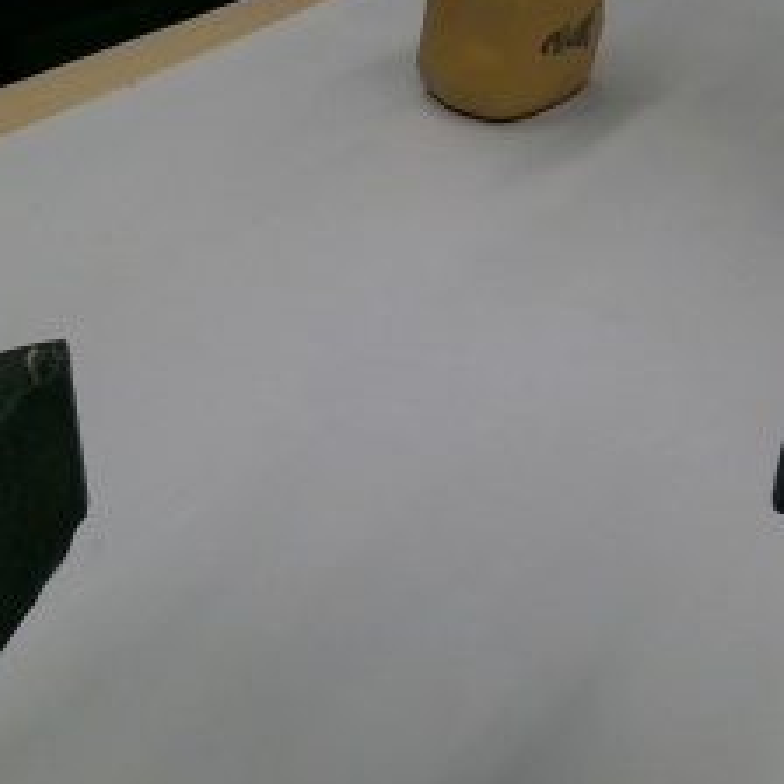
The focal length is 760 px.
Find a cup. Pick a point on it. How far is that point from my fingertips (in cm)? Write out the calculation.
Where the fingertips would meet: pixel (445, 384), depth ≈ 11.2 cm
Cup: pixel (512, 29), depth ≈ 31.0 cm
Forward = object depth - fingertip depth = 31.0 - 11.2 = 19.8 cm
Right of the fingertips ≈ 4.5 cm
Down from the fingertips ≈ -14.2 cm
Distance = √(forward² + right² + down²) = √(19.8² + 4.5² + (-14.2)²) = 24.8 cm
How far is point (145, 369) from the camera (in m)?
0.24
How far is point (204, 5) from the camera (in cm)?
108.7
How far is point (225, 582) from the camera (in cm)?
18.4
